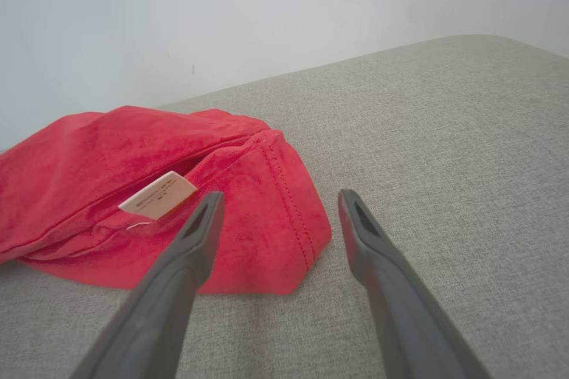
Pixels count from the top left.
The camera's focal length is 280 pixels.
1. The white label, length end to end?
3.2 cm.
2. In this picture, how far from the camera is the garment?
17.0 cm.
